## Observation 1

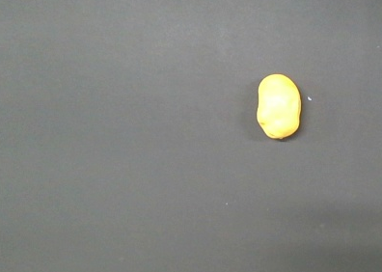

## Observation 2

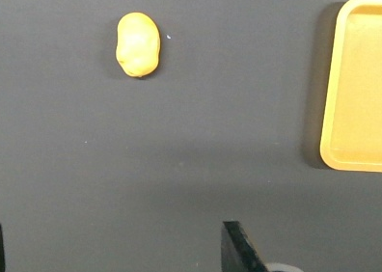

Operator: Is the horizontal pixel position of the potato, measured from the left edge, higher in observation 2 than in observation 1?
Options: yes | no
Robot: no
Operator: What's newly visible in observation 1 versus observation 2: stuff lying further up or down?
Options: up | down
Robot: up
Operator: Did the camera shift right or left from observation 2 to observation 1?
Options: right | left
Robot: left
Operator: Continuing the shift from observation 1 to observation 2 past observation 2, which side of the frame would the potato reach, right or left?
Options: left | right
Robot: left
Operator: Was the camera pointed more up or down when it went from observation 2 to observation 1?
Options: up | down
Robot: up
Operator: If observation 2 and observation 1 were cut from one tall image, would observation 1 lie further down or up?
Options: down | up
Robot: up
